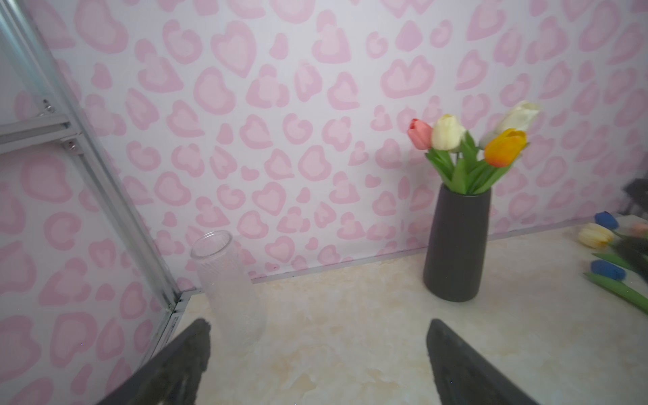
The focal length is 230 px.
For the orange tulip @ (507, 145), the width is 30 millimetres.
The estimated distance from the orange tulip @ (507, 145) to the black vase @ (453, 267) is 221 millimetres.
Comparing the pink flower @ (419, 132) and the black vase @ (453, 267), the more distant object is the black vase.
